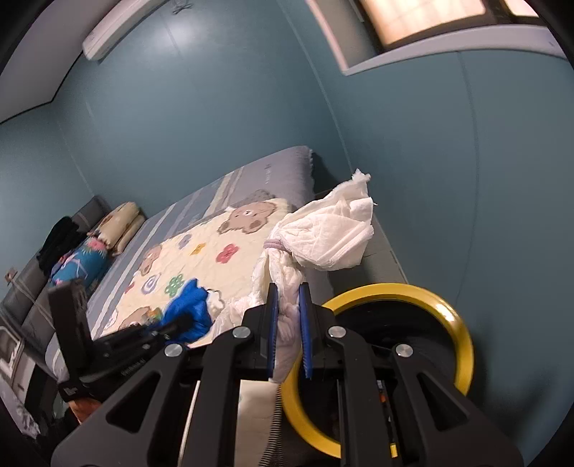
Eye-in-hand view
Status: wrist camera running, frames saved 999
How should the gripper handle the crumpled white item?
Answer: Hold it firmly around its bunched middle and move it slowly, since it is soft and its loose ends could snag.
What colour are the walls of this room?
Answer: The walls are a greyish blue.
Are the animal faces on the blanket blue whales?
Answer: No, they look like brown bears.
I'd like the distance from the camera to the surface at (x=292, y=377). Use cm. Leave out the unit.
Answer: 26.8
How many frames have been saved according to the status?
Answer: 999 frames
